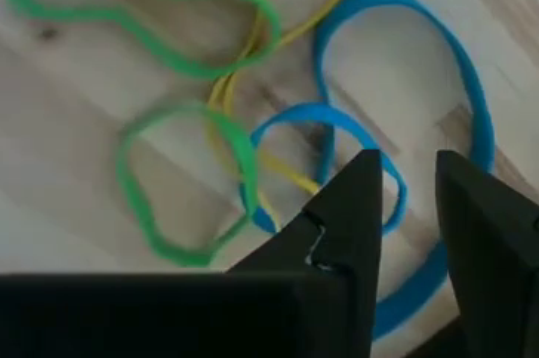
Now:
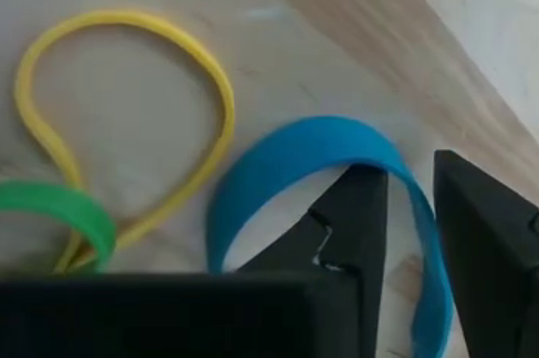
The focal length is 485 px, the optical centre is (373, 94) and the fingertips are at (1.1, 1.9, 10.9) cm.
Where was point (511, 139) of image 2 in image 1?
[535, 18]
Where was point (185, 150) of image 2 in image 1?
out of view
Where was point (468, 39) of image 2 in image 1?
out of view
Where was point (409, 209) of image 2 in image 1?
[456, 70]
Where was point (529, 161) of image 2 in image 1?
out of view
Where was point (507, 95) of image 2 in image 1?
out of view
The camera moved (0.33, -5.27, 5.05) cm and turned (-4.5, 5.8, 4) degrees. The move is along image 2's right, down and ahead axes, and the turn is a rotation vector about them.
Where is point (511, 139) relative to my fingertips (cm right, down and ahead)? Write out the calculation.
Match in image 1: (535, 18)
Lens distortion: small
Without the rotation = (535, 18) rotated by (4.5, -5.8, -4) degrees = (477, -28)
Shift in y = -28 - 139 = -167 px
Pixels from centre = -28 - 94 = -122 px
Depth = (focal length × move down - pixels from centre × move ahead) / shift = (485 × (-5.27) - (-122) × 5.05) / (-167) = (-2555.95 - (-616.1)) / (-167) = -1939.85 / (-167) = 11.6 cm
Right of the camera = (x - centre x) × depth / focal length = (511 - 373) × 11.6 / 485 = 3.3 cm
Down from the camera = (y - centre y) × depth / focal length = (139 - 94) × 11.6 / 485 = 1.1 cm
Offset = (right, down, depth) - fingertips = (3.3, 1.1, 11.6) - (1.1, 1.9, 10.9) = (2.2, -0.8, 0.7) cm
Between the fingers? maybe
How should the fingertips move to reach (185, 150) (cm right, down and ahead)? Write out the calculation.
Match in image 1: out of view, so can't triangulate
Estimated depth ≈ 9.1 cm
Right of the camera = (x - centre x) × depth / focal length = (185 - 373) × 9.1 / 485 = -3.5 cm
Down from the camera = (y - centre y) × depth / focal length = (150 - 94) × 9.1 / 485 = 1.1 cm
Offset = (right, down, depth) - fingertips = (-3.5, 1.1, 9.1) - (1.1, 1.9, 10.9) = (-4.6, -0.8, -1.8) cm
Between the fingers? maybe
